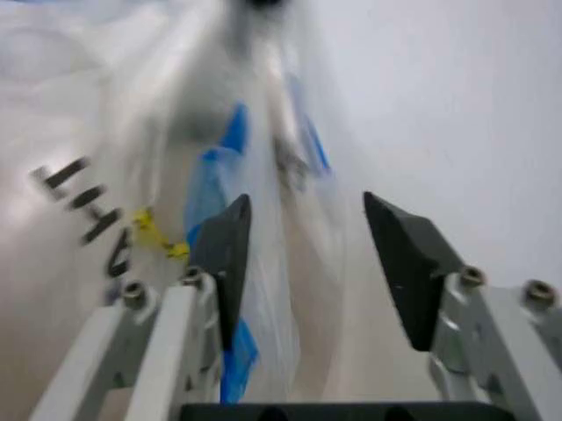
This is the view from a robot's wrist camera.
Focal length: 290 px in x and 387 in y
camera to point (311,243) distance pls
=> It's about 31.0 cm away.
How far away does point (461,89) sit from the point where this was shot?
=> Around 27.9 cm.
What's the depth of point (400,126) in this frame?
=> Maybe 30.7 cm.
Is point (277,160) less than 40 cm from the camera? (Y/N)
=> Y
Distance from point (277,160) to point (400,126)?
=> It comes to 13.6 cm.
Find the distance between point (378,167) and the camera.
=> Approximately 32.6 cm.
